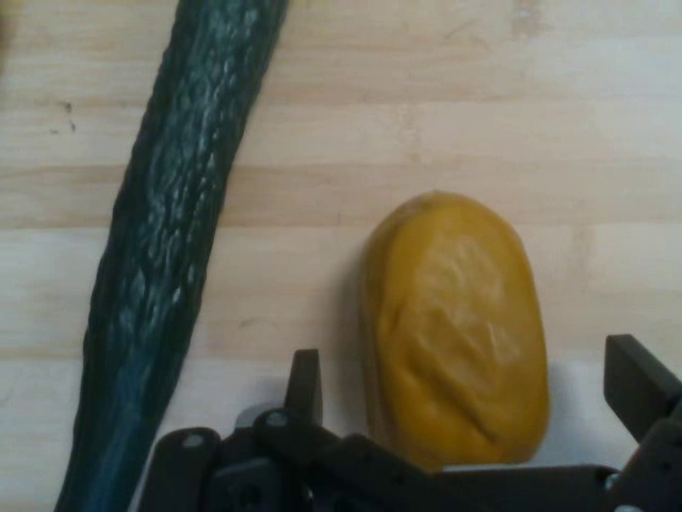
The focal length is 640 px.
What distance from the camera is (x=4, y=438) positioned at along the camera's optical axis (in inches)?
8.85

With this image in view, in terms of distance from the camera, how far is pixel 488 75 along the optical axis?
237mm

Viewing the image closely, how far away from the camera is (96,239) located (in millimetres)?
234

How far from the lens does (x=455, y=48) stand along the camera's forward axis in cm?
23.9

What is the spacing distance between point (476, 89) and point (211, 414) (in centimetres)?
15.0

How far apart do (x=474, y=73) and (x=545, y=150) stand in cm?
3.8

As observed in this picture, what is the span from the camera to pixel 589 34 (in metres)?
0.238

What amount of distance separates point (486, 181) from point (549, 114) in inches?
1.32

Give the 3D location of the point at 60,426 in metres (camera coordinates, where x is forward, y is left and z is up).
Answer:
(0.225, 0.097, -0.059)

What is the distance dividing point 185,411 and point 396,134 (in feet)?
0.404

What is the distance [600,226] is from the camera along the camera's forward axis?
22.8 centimetres

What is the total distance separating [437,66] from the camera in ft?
0.781

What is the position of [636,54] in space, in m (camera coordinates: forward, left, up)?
(0.236, -0.107, 0.073)

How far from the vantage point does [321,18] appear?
0.795 ft

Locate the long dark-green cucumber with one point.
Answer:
(160, 277)
